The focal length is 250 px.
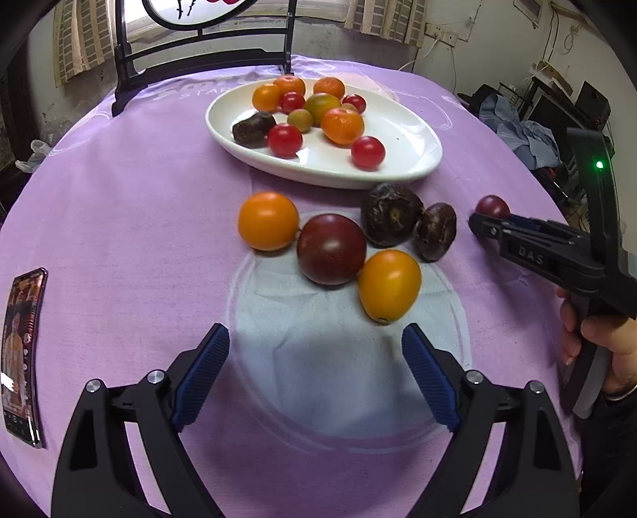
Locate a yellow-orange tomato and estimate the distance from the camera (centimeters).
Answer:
(389,285), 12.3 centimeters

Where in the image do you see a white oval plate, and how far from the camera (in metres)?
(397, 159), 0.234 metres

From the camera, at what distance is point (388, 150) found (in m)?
0.242

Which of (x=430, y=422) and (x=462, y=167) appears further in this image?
(x=462, y=167)

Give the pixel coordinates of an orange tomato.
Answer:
(267, 220)

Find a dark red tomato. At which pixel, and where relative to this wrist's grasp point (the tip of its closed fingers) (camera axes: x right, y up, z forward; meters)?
(331, 248), offset (0.009, 0.042, -0.001)

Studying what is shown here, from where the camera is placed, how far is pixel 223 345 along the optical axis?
4.16 inches

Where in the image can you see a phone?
[20, 355]

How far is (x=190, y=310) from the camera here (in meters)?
0.131

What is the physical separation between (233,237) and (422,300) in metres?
0.137

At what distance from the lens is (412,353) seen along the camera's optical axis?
0.101 m

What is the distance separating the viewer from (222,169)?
198mm

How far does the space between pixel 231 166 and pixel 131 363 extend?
0.585ft

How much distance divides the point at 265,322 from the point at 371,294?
61mm

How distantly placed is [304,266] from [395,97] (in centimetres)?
40.3

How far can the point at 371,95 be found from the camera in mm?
290

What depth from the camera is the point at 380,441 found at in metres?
0.102

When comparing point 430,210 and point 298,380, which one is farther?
point 430,210

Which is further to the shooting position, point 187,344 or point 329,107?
point 329,107

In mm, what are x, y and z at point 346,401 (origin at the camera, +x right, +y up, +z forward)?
(17, -74, 114)

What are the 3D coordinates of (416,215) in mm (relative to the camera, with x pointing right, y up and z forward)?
(72, 33, 160)

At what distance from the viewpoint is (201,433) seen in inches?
3.73
